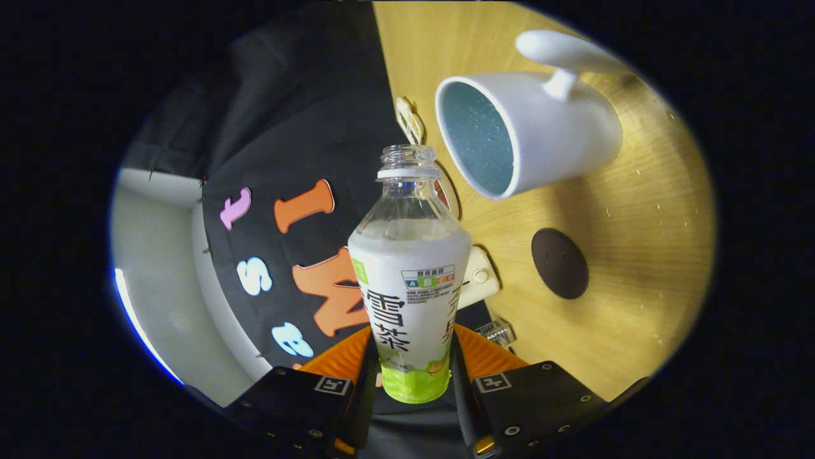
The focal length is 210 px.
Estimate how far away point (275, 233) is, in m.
0.78
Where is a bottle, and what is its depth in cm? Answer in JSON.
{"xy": [409, 241], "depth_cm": 7.8}
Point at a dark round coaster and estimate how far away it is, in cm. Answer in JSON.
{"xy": [558, 259], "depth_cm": 18.0}
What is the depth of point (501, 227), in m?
0.30
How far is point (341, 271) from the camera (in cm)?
73.3
